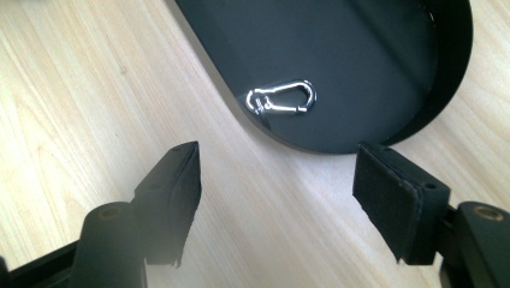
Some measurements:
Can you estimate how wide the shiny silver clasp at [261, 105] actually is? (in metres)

The real-world width of the shiny silver clasp at [261, 105] is close to 0.020 m.

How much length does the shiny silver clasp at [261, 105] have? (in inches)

A ruler laid along the shiny silver clasp at [261, 105] would read about 1.9 in.

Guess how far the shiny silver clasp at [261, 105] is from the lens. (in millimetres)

The z-distance from the camera to the shiny silver clasp at [261, 105] is 183 mm.

